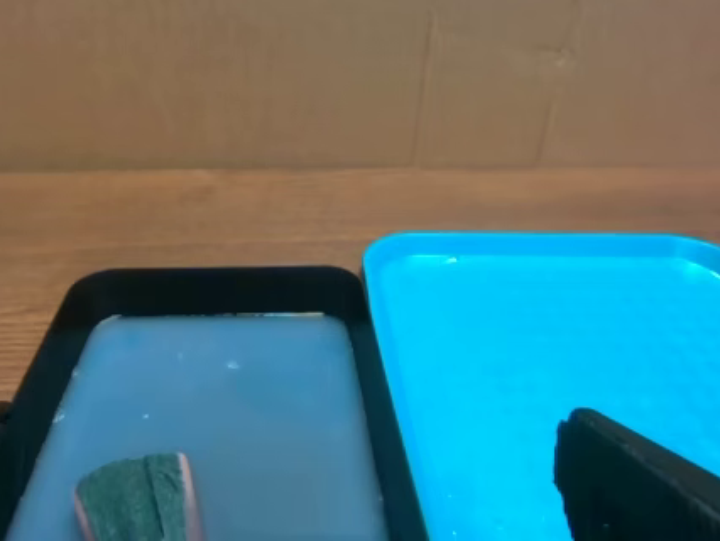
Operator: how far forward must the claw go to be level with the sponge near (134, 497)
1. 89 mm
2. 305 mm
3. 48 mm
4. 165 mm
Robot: 1
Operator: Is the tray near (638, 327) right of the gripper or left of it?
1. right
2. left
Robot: 1
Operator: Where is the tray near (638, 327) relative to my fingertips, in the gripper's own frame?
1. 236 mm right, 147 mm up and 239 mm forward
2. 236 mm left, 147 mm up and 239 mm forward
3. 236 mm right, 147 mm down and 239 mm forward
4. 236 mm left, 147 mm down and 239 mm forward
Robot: 3
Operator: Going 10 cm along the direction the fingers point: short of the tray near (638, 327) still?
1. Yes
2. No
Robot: 1
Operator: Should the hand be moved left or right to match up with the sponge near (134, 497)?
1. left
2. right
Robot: 1
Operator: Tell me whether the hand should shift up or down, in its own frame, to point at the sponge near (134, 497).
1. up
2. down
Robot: 2
